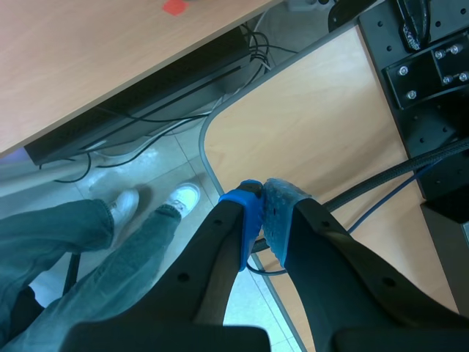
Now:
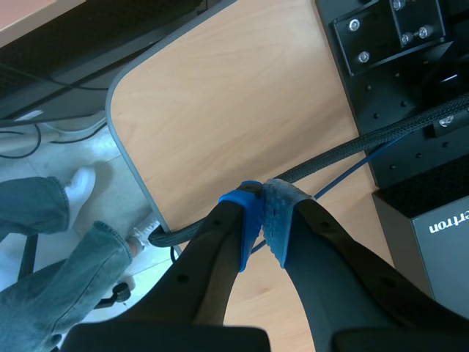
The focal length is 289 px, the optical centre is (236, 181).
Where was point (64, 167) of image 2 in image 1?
[108, 190]
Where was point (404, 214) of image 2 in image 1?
[455, 220]
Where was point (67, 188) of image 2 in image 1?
[112, 210]
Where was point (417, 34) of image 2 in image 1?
[456, 76]
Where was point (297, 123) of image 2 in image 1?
[355, 148]
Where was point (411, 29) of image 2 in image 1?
[451, 73]
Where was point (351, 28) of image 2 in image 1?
[401, 73]
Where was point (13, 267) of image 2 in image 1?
[57, 285]
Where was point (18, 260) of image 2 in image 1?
[62, 278]
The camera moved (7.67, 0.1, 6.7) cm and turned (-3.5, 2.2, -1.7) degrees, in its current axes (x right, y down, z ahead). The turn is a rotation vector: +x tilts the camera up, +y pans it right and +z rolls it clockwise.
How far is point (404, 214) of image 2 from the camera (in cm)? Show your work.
Match in image 1: (455, 220)
Lens distortion: small
Without the rotation = (455, 220) rotated by (3.5, -2.2, 1.7) degrees = (436, 207)
Parallax in x = 436 - 404 = 32 px
Pixels from centre = 436 - 236 = 200 px
Depth = (focal length * move right - pixels from centre * move ahead) / parallax = (289 * 7.67 - 200 * 6.7) / 32 = (2216.63 - 1340) / 32 = 876.63 / 32 = 27.4 cm
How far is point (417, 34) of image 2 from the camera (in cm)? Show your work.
Match in image 1: (456, 76)
Lens distortion: small
Without the rotation = (456, 76) rotated by (3.5, -2.2, 1.7) degrees = (447, 65)
Parallax in y = 65 - 34 = 31 px
Pixels from centre = 65 - 181 = -116 px
Depth = (focal length * move down - pixels from centre * move ahead) / parallax = (289 * 0.1 - (-116) * 6.7) / 31 = (28.9 - (-777.2)) / 31 = 806.1 / 31 = 26.0 cm
